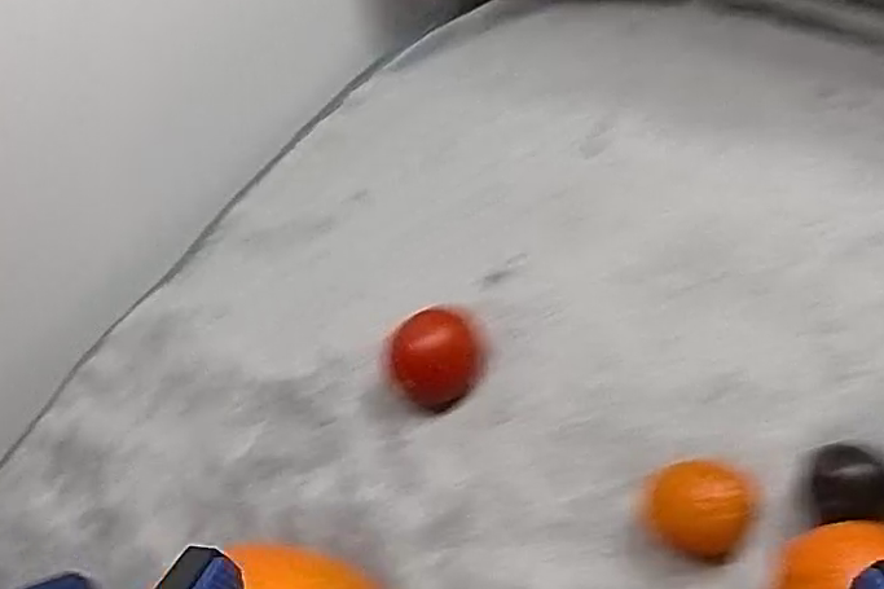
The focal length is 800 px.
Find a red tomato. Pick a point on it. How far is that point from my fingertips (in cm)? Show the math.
Where the fingertips would meet: at (546, 562), depth ~ 12.9 cm
Red tomato: at (432, 357), depth ~ 24.9 cm
Forward = object depth - fingertip depth = 24.9 - 12.9 = 12.0 cm
Right of the fingertips ~ -3.5 cm
Down from the fingertips ~ -3.2 cm
Total distance = sqrt(forward**2 + right**2 + down**2) = sqrt(12.0**2 + (-3.5)**2 + (-3.2)**2) = 12.9 cm
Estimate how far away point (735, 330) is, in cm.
23.5
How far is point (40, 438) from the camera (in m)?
0.339
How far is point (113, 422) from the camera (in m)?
0.321
